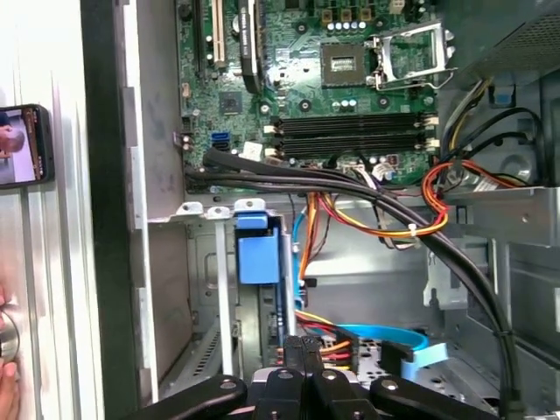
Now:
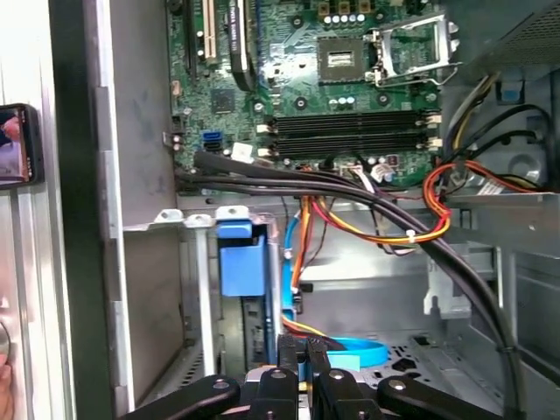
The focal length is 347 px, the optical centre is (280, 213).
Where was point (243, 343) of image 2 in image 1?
[258, 329]
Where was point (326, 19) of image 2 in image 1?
[329, 26]
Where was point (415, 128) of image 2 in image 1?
[413, 129]
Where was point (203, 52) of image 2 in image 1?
[212, 56]
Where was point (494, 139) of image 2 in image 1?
[488, 140]
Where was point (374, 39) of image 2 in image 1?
[374, 45]
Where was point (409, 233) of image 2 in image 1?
[410, 226]
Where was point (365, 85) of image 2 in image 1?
[366, 88]
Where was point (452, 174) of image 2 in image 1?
[449, 173]
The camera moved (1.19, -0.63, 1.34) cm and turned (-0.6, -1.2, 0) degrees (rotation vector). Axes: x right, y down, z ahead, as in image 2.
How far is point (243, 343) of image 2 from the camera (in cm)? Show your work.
Same point in image 1: (258, 329)
Lens distortion: small
Without the rotation = (258, 329) rotated by (0.6, 1.2, 0) degrees = (265, 325)
Disparity in x = 265 - 243 = 22 px
Pixels from centre = 265 - 280 = -15 px
Depth = (focal length · move right - pixels from centre · move ahead) / disparity = (347 · 1.19 - (-15) · 1.34) / 22 = (412.93 - (-20.1)) / 22 = 433.03 / 22 = 19.7 cm
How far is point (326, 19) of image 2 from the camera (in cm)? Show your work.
Same point in image 1: (329, 26)
Lens distortion: small
Without the rotation = (329, 26) rotated by (0.6, 1.2, 0) degrees = (337, 21)
Disparity in x = 337 - 326 = 11 px
Pixels from centre = 337 - 280 = 57 px
Depth = (focal length · move right - pixels from centre · move ahead) / disparity = (347 · 1.19 - 57 · 1.34) / 11 = (412.93 - 76.38) / 11 = 336.55 / 11 = 30.6 cm
